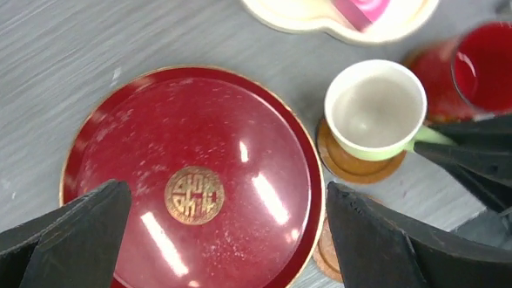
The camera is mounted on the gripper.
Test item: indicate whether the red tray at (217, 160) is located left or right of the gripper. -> left
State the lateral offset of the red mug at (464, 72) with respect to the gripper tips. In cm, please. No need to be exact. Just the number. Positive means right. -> +28
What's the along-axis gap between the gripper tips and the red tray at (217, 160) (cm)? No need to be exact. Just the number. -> 17
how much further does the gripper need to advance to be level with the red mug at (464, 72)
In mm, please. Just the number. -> 243
